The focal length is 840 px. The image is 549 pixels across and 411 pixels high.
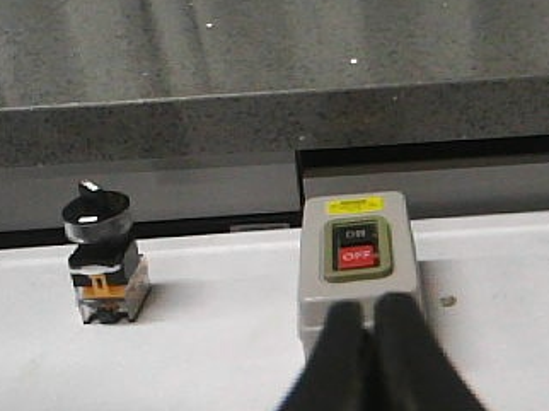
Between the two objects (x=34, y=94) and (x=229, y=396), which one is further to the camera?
(x=34, y=94)

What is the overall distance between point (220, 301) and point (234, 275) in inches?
1.02

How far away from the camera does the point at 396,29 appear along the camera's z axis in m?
0.595

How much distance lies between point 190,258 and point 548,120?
0.767 ft

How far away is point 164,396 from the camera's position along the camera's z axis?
418mm

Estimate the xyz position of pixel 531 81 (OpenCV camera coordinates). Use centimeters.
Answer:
(15.0, -7.2, 47.6)

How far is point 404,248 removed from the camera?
1.351 ft

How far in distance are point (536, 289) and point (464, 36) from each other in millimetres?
194

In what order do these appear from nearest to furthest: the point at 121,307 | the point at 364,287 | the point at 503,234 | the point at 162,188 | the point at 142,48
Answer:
the point at 364,287
the point at 121,307
the point at 503,234
the point at 162,188
the point at 142,48

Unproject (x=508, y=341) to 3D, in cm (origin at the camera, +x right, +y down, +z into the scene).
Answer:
(11.7, 6.8, 41.7)

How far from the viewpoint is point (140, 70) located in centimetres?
56.4

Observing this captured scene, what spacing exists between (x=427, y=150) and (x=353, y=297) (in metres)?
0.173

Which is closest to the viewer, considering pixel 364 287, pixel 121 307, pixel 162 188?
pixel 364 287

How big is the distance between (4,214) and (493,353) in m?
0.328

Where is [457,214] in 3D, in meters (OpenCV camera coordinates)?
(0.119, 0.006, 0.539)

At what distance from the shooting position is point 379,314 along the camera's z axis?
10.7 cm

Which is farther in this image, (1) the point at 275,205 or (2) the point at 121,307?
(1) the point at 275,205

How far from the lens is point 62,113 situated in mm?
514

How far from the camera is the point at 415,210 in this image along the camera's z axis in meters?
0.541

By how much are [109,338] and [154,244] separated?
97 millimetres

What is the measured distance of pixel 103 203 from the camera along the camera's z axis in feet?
1.498

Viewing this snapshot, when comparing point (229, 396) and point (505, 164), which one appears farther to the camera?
point (505, 164)

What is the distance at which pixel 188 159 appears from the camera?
1.754 ft
